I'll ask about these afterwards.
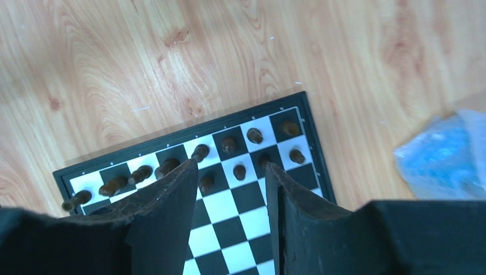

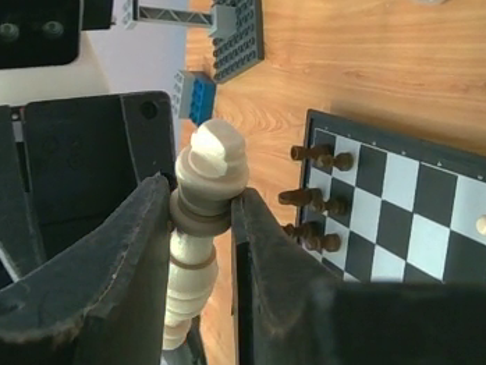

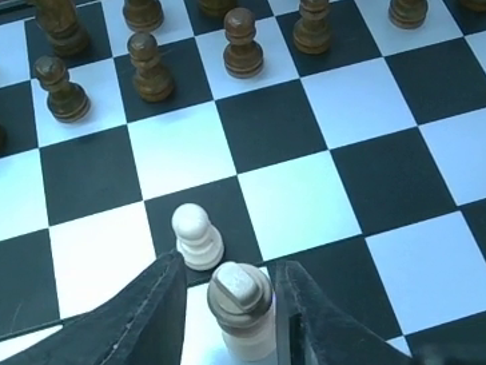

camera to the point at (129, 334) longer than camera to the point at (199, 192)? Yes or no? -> No.
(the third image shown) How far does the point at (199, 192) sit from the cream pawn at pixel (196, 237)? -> 3.5 centimeters.
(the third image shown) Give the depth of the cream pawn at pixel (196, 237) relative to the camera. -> 17.8 centimeters.
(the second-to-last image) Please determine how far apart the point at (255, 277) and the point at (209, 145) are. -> 4.9 centimeters.
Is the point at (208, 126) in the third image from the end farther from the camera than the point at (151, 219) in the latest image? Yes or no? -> Yes.
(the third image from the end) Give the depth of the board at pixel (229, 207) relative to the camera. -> 30.5 centimeters.
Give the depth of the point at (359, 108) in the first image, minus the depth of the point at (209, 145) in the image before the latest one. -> 18.9 centimeters.
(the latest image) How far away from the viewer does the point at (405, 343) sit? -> 17.9 centimeters.
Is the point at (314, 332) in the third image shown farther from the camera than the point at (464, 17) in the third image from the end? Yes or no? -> No.
